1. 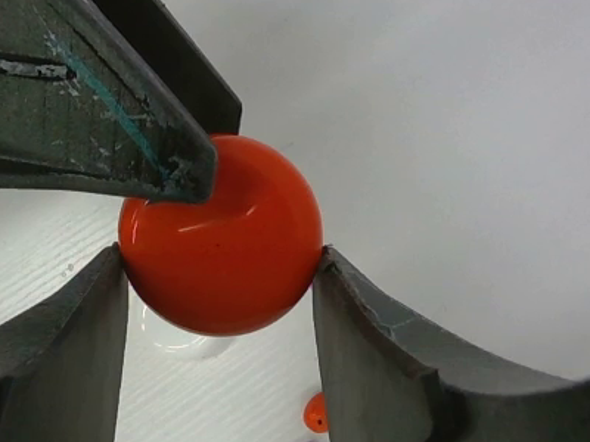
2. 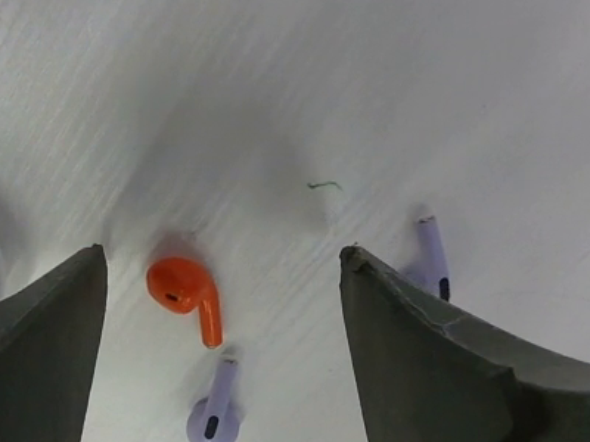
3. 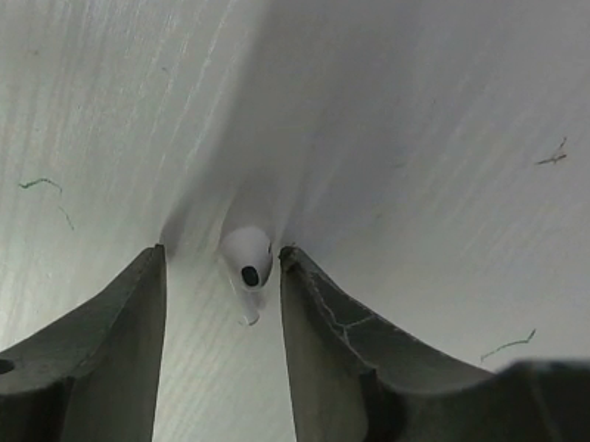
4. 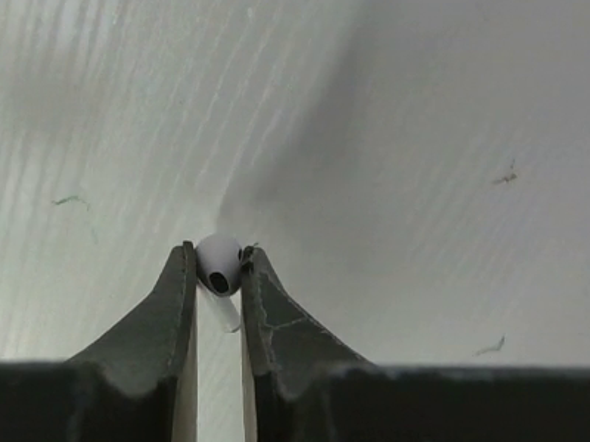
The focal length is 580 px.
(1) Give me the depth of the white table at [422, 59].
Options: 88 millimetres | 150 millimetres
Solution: 150 millimetres
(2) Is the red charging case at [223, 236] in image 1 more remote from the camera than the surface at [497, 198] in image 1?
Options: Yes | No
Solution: No
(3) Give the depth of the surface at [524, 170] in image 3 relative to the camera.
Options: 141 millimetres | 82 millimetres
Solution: 141 millimetres
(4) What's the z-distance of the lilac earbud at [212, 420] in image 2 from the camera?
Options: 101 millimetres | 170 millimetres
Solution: 170 millimetres
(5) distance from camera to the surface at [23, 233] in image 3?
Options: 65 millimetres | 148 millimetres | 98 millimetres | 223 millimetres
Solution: 148 millimetres
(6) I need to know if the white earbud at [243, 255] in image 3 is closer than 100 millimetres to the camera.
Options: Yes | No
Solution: No
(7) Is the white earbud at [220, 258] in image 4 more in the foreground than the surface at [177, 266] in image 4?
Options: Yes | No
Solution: No
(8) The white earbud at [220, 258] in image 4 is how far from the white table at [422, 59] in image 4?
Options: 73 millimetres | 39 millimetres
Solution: 73 millimetres
